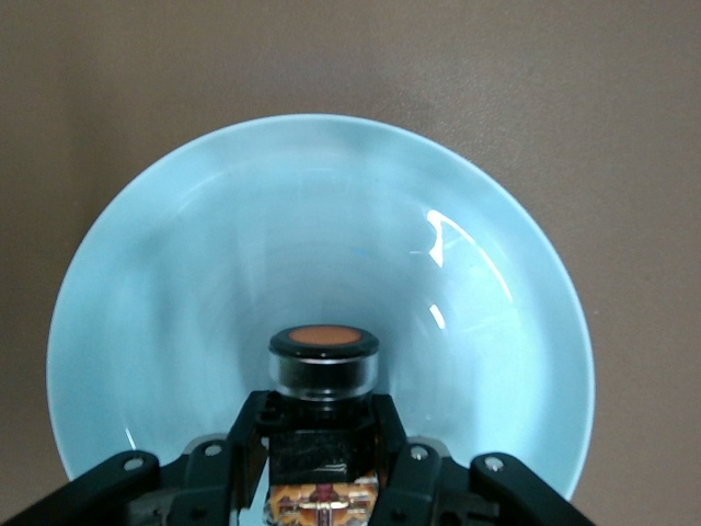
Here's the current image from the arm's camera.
sensor-to-blue plate @ [197, 274] distance: 6.1 in
larger camera distance the orange switch @ [322, 352] or the spot at pixel [190, 415]: the spot at pixel [190, 415]
lens-to-spot at pixel [504, 181] distance: 5.9 in
measured depth of the spot at pixel [428, 375]: 6.1 in
